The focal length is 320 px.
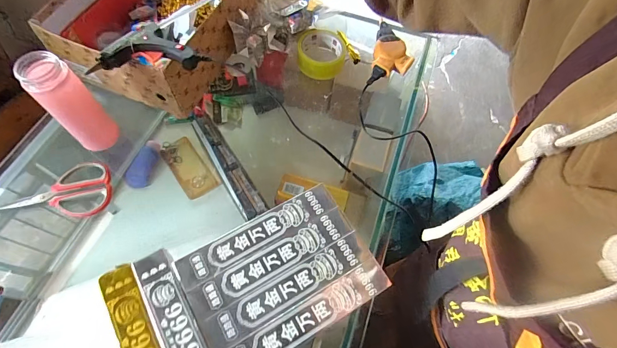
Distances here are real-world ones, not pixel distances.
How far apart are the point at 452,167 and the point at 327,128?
0.620 m

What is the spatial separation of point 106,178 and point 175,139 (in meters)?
0.314

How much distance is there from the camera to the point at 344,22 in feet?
2.450

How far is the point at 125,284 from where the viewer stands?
1.321 ft

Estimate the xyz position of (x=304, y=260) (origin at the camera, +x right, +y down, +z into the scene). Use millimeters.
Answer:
(-6, 116, 434)

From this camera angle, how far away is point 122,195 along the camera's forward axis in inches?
28.76

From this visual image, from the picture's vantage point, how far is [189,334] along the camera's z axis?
38.3cm

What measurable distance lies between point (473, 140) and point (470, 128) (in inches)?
2.70

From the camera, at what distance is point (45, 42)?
1.686 ft

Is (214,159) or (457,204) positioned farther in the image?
(457,204)

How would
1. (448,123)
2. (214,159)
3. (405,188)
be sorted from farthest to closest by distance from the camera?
1. (448,123)
2. (405,188)
3. (214,159)

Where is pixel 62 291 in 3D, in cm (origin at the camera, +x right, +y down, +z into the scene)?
(-48.7, 23.2, 63.1)

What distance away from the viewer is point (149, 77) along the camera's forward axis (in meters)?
0.485

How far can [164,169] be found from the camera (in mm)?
769

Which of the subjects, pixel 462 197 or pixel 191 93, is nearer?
pixel 191 93

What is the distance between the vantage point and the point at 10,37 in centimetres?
132.1

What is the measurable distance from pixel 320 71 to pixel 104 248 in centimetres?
57.4

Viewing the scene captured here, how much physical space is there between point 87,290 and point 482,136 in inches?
69.37

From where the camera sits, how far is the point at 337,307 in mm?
412

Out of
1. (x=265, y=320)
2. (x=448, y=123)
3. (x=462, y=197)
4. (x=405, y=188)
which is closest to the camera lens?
(x=265, y=320)

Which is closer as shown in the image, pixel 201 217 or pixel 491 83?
pixel 201 217

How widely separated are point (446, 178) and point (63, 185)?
3.581ft

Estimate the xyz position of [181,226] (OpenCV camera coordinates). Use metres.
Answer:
(-0.281, 0.115, 0.707)
